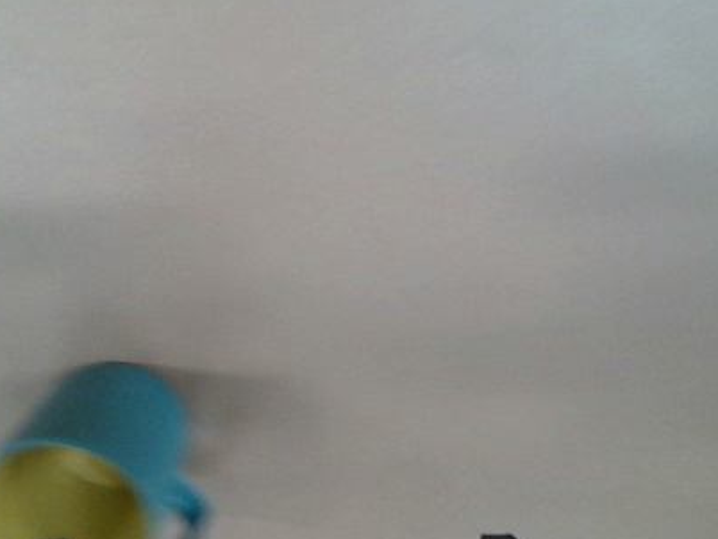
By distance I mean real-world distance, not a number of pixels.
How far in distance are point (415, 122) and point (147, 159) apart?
12.9 cm

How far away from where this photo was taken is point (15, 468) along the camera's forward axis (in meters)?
0.294

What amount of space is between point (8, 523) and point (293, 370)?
5.84 inches

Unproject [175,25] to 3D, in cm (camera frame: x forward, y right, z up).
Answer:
(31.4, -8.4, 11.1)

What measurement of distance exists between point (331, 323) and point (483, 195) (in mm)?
99

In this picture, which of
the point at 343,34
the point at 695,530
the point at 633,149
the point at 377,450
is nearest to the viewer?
the point at 343,34

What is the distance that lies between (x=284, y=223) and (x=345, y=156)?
0.044 m

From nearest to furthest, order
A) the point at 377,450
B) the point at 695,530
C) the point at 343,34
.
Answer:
the point at 343,34 < the point at 377,450 < the point at 695,530

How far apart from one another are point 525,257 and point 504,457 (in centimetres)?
11.1

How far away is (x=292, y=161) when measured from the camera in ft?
1.091

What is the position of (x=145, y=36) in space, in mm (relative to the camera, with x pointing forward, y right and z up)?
(314, -98, 106)

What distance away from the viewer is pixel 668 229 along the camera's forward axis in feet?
1.170

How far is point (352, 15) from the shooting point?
321 millimetres

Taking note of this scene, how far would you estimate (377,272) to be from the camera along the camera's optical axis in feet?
1.143

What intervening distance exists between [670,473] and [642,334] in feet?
0.283

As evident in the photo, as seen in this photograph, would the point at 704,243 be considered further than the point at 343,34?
Yes

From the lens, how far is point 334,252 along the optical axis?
344mm

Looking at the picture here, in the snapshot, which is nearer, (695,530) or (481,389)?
(481,389)

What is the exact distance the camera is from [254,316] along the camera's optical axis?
348 mm

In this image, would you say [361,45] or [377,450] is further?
[377,450]

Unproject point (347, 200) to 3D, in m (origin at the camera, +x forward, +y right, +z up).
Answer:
(0.339, -0.006, 0.033)

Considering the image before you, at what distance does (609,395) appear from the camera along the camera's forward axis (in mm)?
374

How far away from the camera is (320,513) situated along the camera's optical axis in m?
0.376
